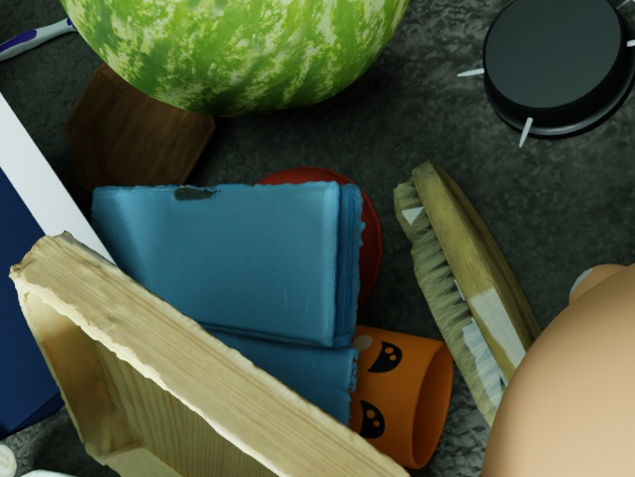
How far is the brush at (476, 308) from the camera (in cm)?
54.7
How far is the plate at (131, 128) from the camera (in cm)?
69.6
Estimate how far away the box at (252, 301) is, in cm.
57.1
